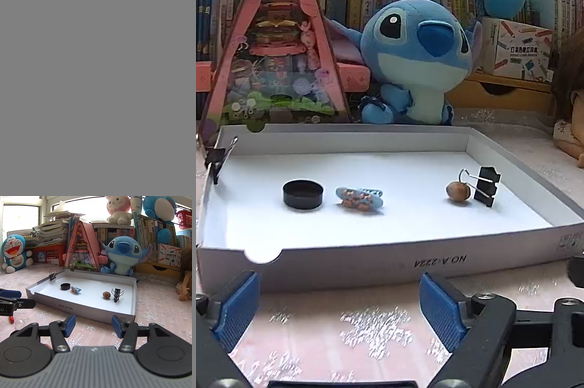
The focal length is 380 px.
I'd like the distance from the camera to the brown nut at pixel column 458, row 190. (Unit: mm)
351 millimetres

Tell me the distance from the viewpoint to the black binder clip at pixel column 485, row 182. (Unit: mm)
356 millimetres

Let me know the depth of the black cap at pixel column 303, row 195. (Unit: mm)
306 millimetres

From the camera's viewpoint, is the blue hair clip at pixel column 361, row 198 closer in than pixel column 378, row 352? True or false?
False

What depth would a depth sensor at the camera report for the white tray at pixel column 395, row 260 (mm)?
229 millimetres

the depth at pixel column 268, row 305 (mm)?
207 millimetres

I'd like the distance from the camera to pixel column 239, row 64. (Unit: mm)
387 millimetres

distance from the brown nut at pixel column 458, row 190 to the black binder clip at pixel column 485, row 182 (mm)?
29 millimetres

